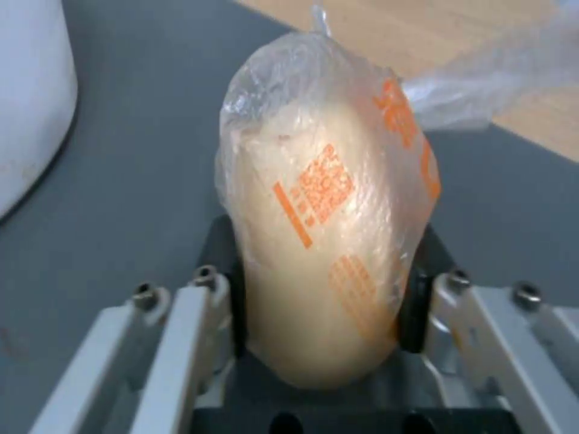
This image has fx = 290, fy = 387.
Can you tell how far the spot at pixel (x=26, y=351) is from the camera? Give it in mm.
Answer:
The depth is 98 millimeters.
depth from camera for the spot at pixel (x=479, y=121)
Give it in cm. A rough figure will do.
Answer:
19 centimeters from the camera.
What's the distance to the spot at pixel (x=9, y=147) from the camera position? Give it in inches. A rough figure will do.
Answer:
That's 5 inches.
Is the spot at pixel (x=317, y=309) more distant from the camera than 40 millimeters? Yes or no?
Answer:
Yes
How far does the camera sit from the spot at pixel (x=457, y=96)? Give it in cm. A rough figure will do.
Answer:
About 20 centimeters from the camera.
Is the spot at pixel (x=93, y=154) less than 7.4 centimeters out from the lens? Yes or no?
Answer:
No
